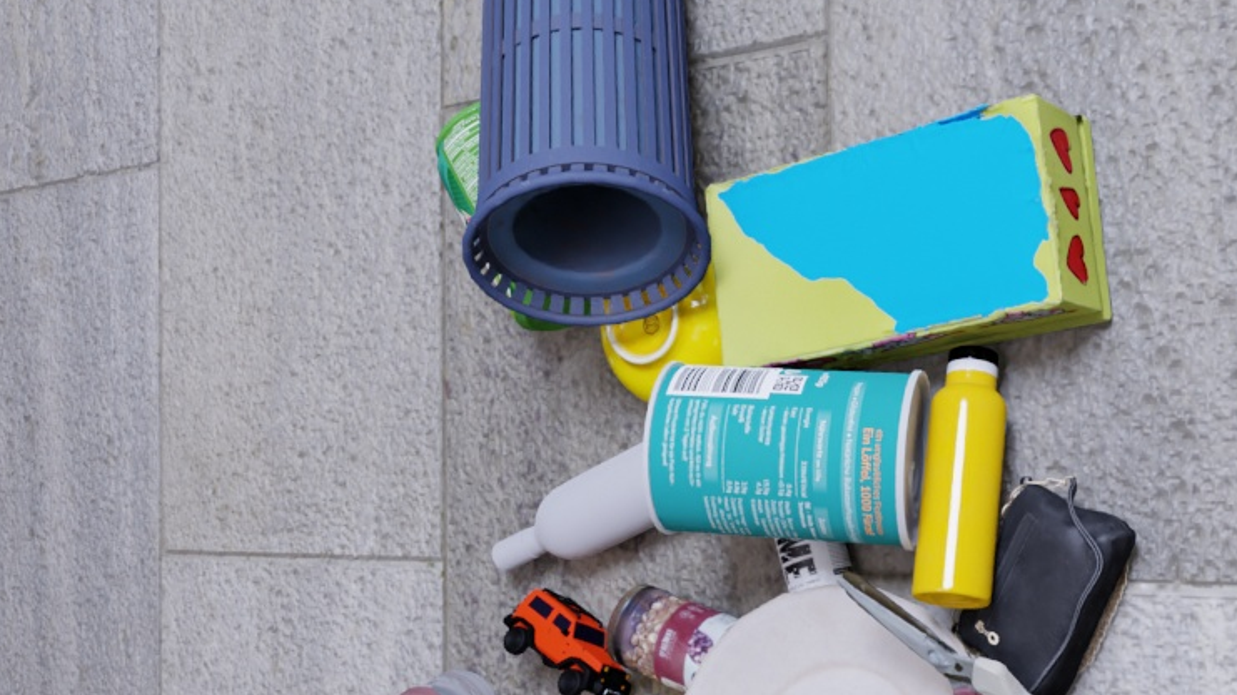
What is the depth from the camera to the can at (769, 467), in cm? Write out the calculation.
Edges: (644, 437), (922, 457)
Actual size parallel to the image plane ~ 15.7 cm
Apparent size = sqrt((922 - 644)**2 + (457 - 437)**2) = 279 px
Focal length ~ 1530 px
Distance = focal length * actual size / apparent size = 1530 * 15.7 / 279 = 86.1 cm
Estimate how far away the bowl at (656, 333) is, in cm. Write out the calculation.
Edges: (609, 369), (717, 309)
Actual size parallel to the image plane ~ 7.8 cm
Apparent size = sqrt((717 - 609)**2 + (369 - 309)**2) = 124 px
Distance = focal length * actual size / apparent size = 1530 * 7.8 / 124 = 96.2 cm
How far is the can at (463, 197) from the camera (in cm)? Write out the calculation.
Edges: (454, 114), (536, 331)
Actual size parallel to the image plane ~ 15.6 cm
Apparent size = sqrt((536 - 454)**2 + (331 - 114)**2) = 232 px
Distance = focal length * actual size / apparent size = 1530 * 15.6 / 232 = 102.9 cm
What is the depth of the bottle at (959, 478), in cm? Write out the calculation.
Edges: (976, 347), (949, 607)
Actual size parallel to the image plane ~ 14.5 cm
Apparent size = sqrt((976 - 949)**2 + (607 - 347)**2) = 261 px
Distance = focal length * actual size / apparent size = 1530 * 14.5 / 261 = 85.0 cm
